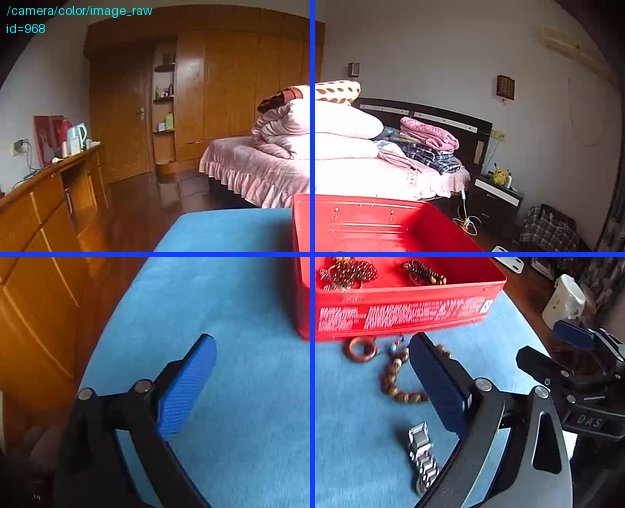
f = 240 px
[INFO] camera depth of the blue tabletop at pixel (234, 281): 291 mm
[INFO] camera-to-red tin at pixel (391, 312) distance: 210 mm
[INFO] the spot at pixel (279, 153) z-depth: 1110 mm
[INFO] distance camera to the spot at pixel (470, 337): 232 mm
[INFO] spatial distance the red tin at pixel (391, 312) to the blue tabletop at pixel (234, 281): 190 mm
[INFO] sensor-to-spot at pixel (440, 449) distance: 133 mm
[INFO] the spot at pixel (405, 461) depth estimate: 129 mm
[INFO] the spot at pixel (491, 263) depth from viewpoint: 245 mm
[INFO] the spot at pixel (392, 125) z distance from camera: 2438 mm
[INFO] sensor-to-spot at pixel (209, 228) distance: 393 mm
